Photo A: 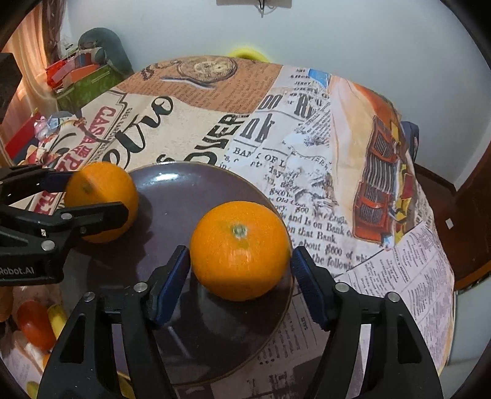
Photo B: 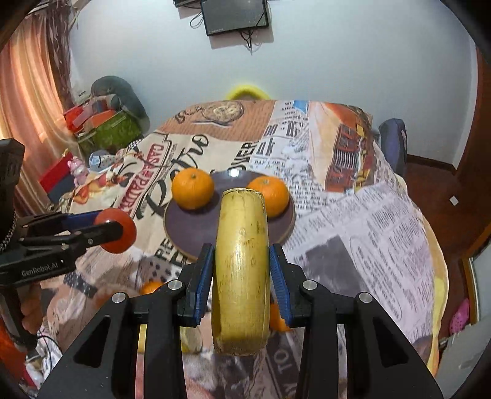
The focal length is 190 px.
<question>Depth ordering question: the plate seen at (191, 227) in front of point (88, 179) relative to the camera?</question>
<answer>Yes</answer>
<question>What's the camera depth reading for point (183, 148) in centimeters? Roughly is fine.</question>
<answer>46 cm</answer>
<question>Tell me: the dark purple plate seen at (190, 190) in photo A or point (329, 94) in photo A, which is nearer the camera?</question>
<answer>The dark purple plate seen at (190, 190) in photo A</answer>
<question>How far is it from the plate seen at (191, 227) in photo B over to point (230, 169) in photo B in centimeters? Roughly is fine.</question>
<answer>16 cm</answer>
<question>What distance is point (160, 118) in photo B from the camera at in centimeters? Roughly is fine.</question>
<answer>141 cm</answer>
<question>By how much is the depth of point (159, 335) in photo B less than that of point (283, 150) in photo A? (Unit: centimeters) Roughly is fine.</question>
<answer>17 cm</answer>
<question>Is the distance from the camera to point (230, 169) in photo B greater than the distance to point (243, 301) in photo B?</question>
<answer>Yes</answer>
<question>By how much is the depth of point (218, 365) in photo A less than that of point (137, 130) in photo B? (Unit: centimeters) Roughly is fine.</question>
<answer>136 cm</answer>
